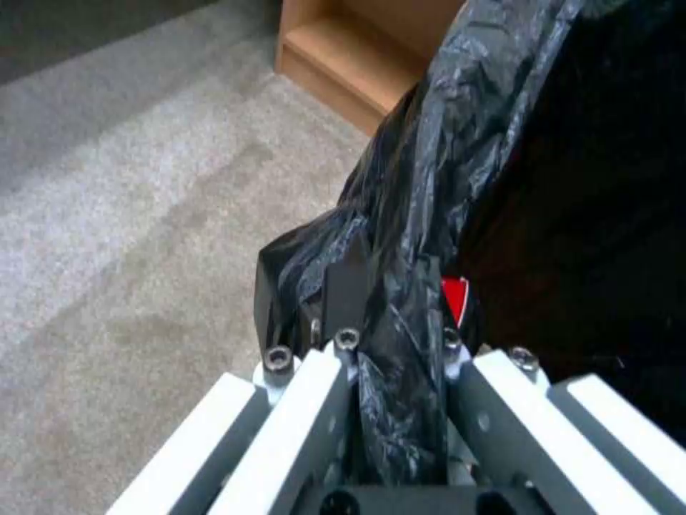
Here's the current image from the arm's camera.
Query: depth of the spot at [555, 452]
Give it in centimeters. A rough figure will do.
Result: 6 centimeters
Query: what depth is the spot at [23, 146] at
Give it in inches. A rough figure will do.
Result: 19 inches
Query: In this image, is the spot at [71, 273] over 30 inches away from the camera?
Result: Nope
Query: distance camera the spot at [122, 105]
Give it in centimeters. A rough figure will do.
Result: 58 centimeters
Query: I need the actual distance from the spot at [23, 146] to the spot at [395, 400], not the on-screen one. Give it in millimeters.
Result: 616 millimeters
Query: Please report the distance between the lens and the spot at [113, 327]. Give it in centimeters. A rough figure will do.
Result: 40 centimeters
